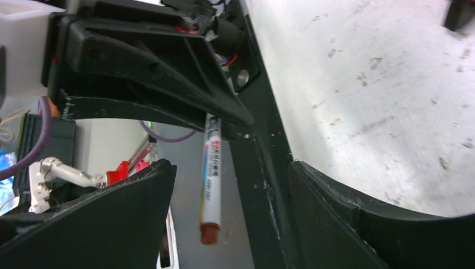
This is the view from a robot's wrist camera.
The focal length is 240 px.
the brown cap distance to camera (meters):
0.12
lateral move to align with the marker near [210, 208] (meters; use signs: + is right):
-0.01
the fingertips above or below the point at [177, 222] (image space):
above
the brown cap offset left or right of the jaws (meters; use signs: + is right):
-0.01
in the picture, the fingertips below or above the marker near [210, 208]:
above
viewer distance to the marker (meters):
0.12
